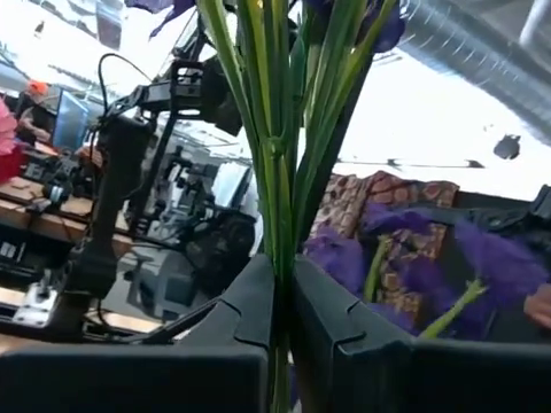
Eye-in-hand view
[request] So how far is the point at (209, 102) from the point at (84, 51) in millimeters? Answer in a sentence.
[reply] The segment joining the point at (209, 102) and the point at (84, 51) has a length of 4899 mm.
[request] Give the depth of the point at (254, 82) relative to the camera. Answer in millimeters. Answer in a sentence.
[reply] Looking through the camera, the point at (254, 82) is about 97 mm away.
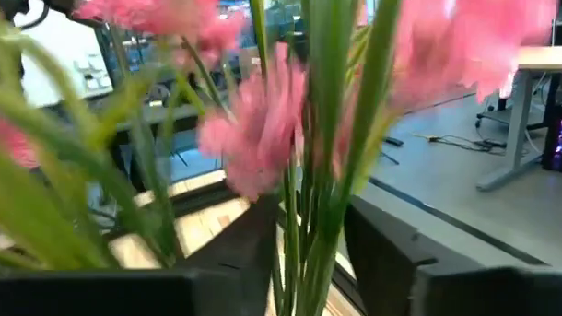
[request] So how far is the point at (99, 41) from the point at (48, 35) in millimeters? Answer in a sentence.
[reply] The segment joining the point at (99, 41) and the point at (48, 35) has a length of 362 mm.
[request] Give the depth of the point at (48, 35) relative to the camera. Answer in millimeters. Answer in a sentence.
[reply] Looking through the camera, the point at (48, 35) is about 2381 mm away.
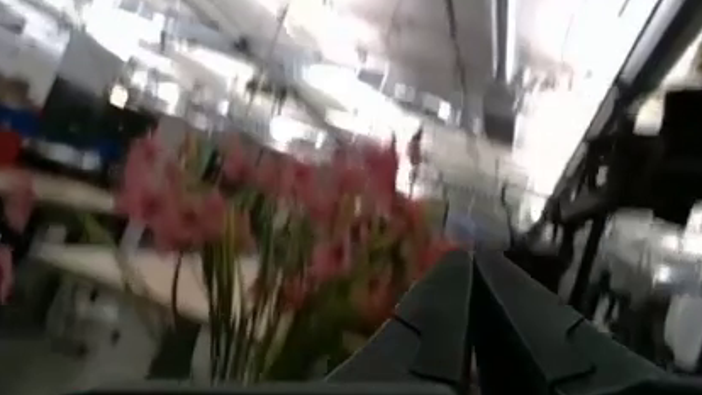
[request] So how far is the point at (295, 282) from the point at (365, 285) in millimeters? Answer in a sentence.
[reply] The segment joining the point at (295, 282) and the point at (365, 285) has a length of 60 mm.
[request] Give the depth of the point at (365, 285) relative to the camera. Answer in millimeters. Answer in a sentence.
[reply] Looking through the camera, the point at (365, 285) is about 387 mm away.
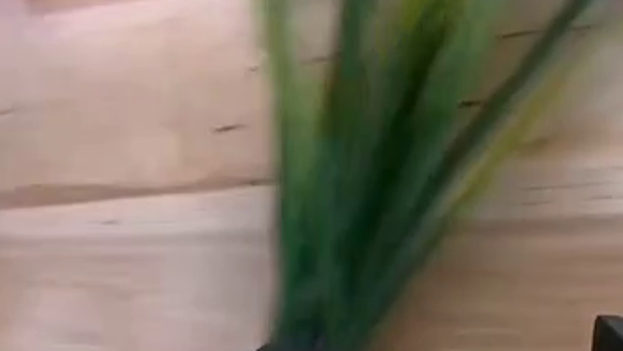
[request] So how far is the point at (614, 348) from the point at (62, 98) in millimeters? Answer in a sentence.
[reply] The segment joining the point at (614, 348) and the point at (62, 98) has a length of 137 mm.
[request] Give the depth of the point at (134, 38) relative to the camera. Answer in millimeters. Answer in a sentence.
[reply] Looking through the camera, the point at (134, 38) is about 154 mm away.
